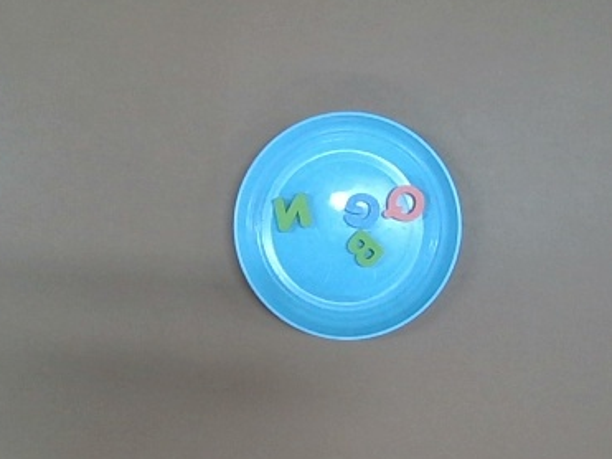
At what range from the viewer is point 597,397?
570 mm

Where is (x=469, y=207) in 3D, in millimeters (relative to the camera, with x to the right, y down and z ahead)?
(147, -19, 576)

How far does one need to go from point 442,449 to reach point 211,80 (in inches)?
15.72

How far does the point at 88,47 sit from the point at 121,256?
19.0cm

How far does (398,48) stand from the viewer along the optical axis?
57.8 centimetres

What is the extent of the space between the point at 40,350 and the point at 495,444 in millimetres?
436

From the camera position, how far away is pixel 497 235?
22.62 inches

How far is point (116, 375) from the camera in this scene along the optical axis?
1.945 ft

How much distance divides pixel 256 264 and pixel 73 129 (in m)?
0.208

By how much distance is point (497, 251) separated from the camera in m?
0.574

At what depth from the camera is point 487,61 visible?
1.884ft

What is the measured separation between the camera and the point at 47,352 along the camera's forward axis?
0.596m

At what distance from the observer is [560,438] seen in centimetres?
57.2

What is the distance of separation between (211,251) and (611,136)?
14.69 inches

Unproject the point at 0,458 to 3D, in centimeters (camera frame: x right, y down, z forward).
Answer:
(-29.3, 21.9, 59.9)

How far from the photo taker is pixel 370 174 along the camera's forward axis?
574 millimetres

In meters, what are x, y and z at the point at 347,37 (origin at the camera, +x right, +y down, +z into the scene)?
(0.037, -0.169, 0.580)

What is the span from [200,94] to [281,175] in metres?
0.104
